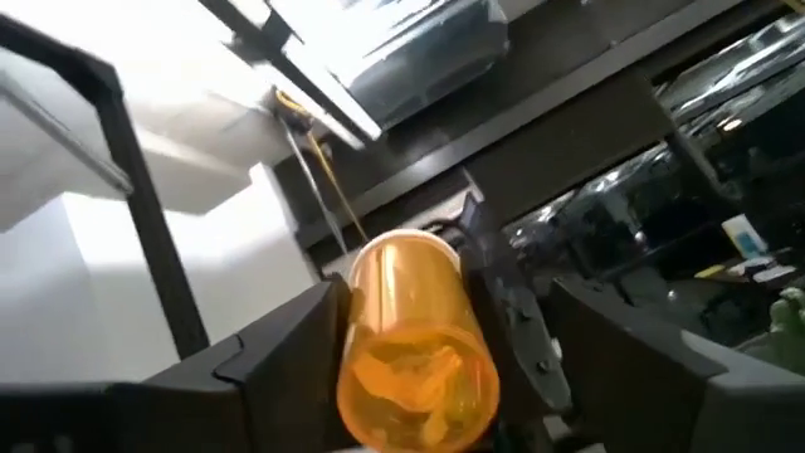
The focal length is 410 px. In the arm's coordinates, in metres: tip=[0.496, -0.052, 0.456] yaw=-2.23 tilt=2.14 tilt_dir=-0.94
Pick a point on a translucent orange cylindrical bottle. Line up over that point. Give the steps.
Translucent orange cylindrical bottle: at (409, 346)
Where the gripper would land: (485, 374)
Offset right in the picture ≈ -0.015 m
Offset up in the picture ≈ -0.007 m (as if seen from straight overhead; perspective puts the point's pixel above the landing spot)
Picture right, in the arm's axes = (cos(yaw), sin(yaw)) = (cos(-2.23), sin(-2.23)) = (-0.612, -0.790)
Picture up, in the arm's axes = (-sin(yaw), cos(yaw)) = (0.790, -0.612)
Move = offset right × picture right + offset up × picture up = -0.015 × (-0.612, -0.790) + (-0.007) × (0.790, -0.612) = (0.004, 0.016) m
Target = tip + move = (0.496, -0.052) + (0.004, 0.016) = (0.500, -0.036) m
Distance to move = √(0.004² + 0.016²) = 0.016 m
Already lined up (within 0.02 m)? 0.016 < 0.02, so yes
